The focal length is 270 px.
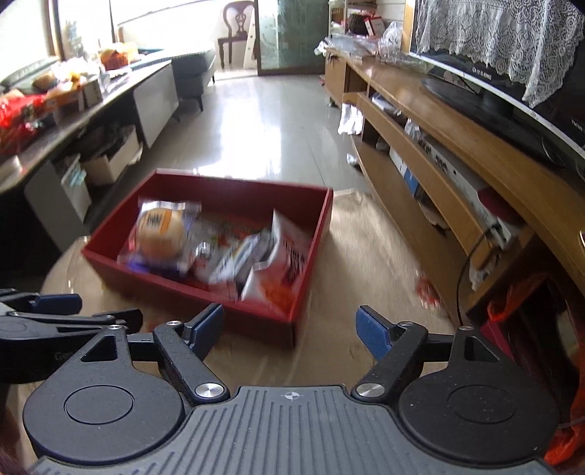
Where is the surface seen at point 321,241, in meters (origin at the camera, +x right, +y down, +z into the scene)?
(0.033, -0.009, 0.307)

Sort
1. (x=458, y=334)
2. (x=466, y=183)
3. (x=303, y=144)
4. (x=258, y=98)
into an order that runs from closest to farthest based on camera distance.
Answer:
(x=458, y=334) → (x=466, y=183) → (x=303, y=144) → (x=258, y=98)

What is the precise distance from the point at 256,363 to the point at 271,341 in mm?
29

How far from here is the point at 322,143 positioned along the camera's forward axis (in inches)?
45.22

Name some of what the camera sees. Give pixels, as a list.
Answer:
- long wooden TV cabinet (457,157)

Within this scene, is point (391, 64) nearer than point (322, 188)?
No

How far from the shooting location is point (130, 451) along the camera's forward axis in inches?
1.30

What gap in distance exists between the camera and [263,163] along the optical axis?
102.8cm

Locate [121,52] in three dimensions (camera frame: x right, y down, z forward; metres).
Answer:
(-1.105, -1.278, 1.159)

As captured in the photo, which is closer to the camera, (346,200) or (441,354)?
(441,354)

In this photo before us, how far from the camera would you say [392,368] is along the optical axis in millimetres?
65

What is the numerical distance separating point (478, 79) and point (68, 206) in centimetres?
105.2

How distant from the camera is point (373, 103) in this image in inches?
27.51

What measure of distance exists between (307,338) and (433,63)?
85.9 centimetres

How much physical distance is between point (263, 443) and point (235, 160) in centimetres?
110.8

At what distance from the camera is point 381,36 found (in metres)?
0.988

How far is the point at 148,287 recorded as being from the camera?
0.834 ft

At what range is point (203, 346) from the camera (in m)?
0.097
